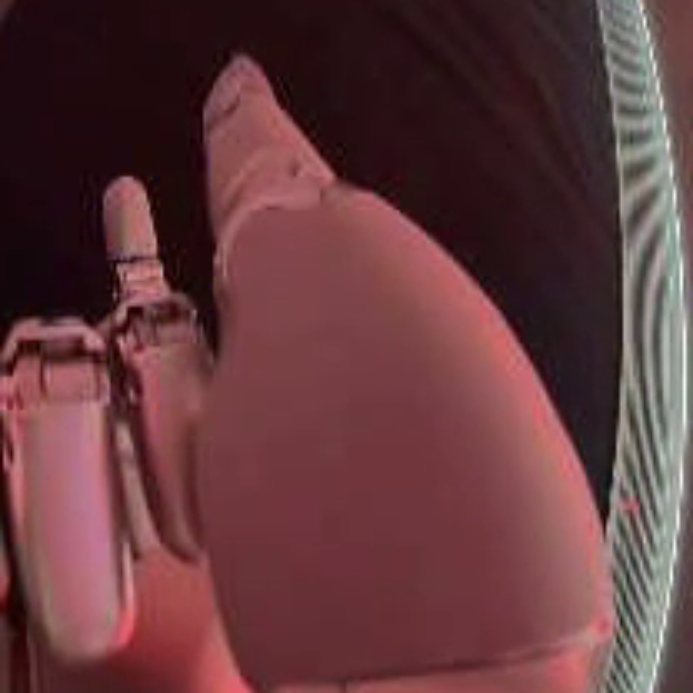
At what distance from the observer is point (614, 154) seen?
5.363 ft

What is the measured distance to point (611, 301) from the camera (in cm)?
146.3

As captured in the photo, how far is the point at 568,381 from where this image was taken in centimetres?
124.3

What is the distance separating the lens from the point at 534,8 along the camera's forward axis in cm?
137.8

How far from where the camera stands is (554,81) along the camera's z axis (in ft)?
4.517

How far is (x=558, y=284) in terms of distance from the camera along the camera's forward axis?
124.1 centimetres
